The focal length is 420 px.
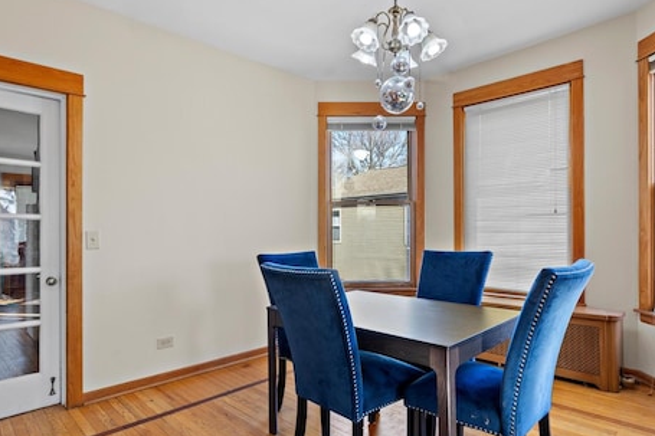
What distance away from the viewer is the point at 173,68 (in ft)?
11.0

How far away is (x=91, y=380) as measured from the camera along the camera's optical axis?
2.88m

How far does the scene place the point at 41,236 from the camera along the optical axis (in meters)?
2.78

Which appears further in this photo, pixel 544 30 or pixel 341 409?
pixel 544 30

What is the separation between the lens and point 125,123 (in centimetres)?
309

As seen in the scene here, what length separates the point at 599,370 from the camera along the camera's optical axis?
2.90 metres

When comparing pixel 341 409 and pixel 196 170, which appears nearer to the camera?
pixel 341 409

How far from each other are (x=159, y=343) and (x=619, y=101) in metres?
3.97

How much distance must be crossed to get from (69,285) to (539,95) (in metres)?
3.92

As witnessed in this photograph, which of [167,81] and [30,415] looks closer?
[30,415]

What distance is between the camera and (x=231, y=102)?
372cm

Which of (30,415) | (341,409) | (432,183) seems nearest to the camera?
(341,409)

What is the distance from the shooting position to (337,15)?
3.06 m

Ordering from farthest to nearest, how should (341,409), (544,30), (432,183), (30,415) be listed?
(432,183) → (544,30) → (30,415) → (341,409)

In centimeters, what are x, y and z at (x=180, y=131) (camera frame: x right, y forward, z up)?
(-117, 338, 68)

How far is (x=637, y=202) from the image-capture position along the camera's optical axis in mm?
2983

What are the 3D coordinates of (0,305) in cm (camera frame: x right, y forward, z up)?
(-202, 263, -55)

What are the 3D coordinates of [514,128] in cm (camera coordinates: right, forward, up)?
(170, 372, 80)

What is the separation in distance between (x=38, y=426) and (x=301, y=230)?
8.21 ft

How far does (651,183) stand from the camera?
9.50 ft

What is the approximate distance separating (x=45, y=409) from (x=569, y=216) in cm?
409

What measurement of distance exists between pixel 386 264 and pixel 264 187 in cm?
145

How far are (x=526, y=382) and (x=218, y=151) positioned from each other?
9.61 feet
